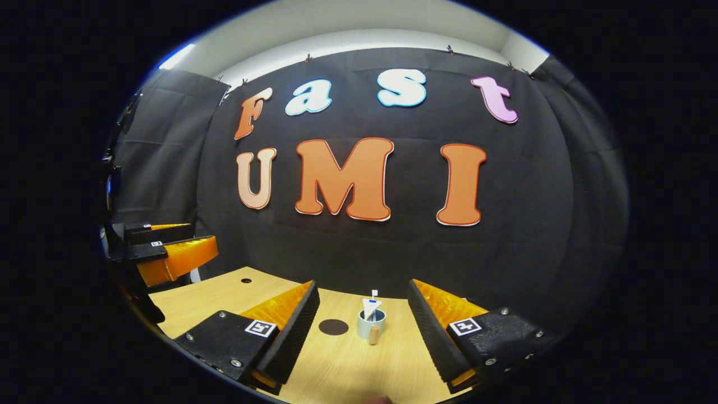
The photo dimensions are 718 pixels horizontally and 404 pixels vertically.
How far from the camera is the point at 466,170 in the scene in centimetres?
53.5

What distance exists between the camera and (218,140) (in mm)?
794

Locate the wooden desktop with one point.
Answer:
(348,365)

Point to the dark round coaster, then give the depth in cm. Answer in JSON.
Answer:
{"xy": [333, 327], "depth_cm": 46.8}

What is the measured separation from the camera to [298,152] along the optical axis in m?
0.696

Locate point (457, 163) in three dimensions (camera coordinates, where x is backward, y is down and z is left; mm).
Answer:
(-542, -168, -335)

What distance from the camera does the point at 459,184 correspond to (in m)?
0.548

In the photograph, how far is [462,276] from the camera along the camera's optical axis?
575mm

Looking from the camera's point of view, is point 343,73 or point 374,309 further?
point 343,73

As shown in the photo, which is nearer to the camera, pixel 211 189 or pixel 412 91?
pixel 412 91

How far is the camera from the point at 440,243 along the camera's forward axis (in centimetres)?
58.8

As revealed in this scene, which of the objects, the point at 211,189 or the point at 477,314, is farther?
the point at 211,189

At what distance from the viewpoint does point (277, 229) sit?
2.504 ft

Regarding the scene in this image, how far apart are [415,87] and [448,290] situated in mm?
944

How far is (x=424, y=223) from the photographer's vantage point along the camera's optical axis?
59.5 centimetres

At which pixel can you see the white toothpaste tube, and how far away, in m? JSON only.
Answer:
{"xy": [370, 307], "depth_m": 0.412}

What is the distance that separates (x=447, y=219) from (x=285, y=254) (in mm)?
709

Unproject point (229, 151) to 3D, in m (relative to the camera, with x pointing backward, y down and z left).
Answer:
(-0.822, -0.371, 0.782)

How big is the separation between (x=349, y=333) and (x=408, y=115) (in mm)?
878

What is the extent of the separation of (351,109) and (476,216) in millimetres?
665
